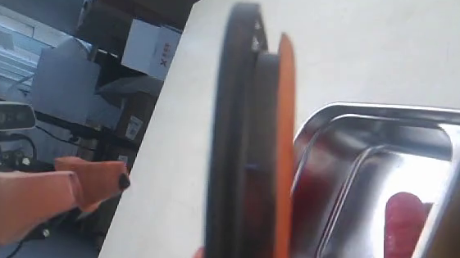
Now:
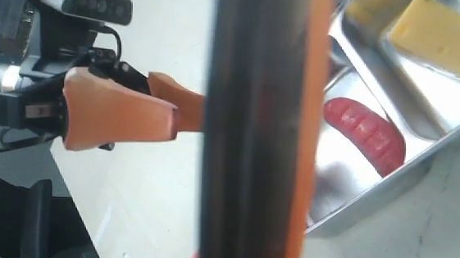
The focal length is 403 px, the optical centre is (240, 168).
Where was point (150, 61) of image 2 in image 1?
[172, 189]
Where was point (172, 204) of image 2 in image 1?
out of view
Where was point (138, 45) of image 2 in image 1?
[163, 176]
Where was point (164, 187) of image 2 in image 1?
out of view
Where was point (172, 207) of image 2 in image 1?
out of view
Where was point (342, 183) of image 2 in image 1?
out of view
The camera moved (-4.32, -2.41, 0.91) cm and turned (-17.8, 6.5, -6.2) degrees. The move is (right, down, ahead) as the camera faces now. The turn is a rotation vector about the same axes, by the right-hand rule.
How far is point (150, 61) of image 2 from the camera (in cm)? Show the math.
In image 1: (172, 189)
Lens distortion: small
Without the rotation = (172, 189) rotated by (17.8, -6.5, 6.2) degrees = (125, 50)
Disparity in x = 125 − 150 = -25 px
Pixels from centre = 125 − 240 = -115 px
Depth = (focal length × move right − pixels from centre × move ahead) / disparity = (403 × (-4.32) − (-115) × 0.91) / (-25) = (-1740.96 − (-104.65)) / (-25) = -1636.31 / (-25) = 65.5 cm
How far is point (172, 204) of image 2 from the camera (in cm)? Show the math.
In image 1: out of view, so can't triangulate
Depth by eye ≈ 51.5 cm
